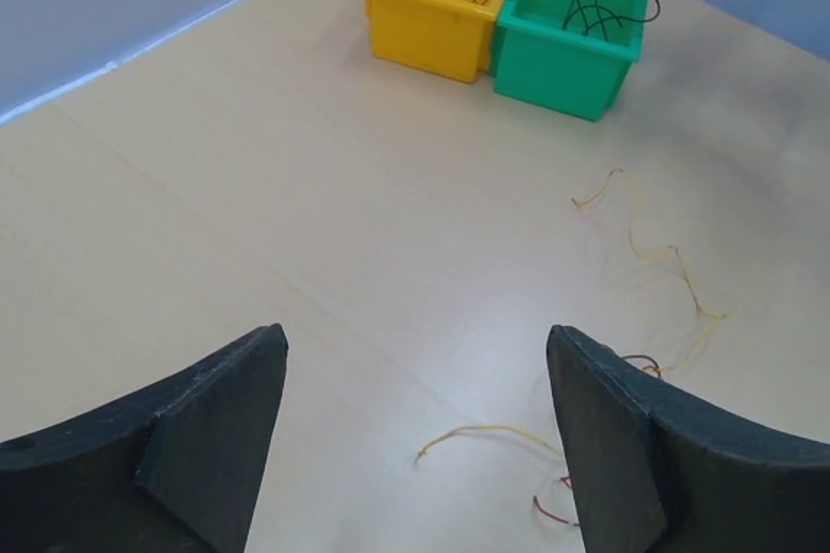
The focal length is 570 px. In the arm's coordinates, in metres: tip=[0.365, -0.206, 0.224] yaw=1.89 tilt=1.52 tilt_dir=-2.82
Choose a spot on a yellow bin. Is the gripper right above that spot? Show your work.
Yellow bin: at (428, 12)
Spot straight below the gripper: (393, 521)
Gap right in the picture ~ 0.010 m
Gap up in the picture ~ 0.388 m
Picture right, in the arm's axes = (cos(yaw), sin(yaw)) = (cos(1.89), sin(1.89)) = (-0.314, 0.949)
Picture up, in the arm's axes = (-sin(yaw), cos(yaw)) = (-0.949, -0.314)
Move = gap right * picture right + gap up * picture up = 0.010 * (-0.314, 0.949) + 0.388 * (-0.949, -0.314) = (-0.371, -0.112) m
Target = tip + move = (0.365, -0.206) + (-0.371, -0.112) = (-0.006, -0.318) m
Length of the move = sqrt((-0.371)**2 + (-0.112)**2) = 0.388 m
Lined up (within 0.02 m)? 0.388 >= 0.02, so no
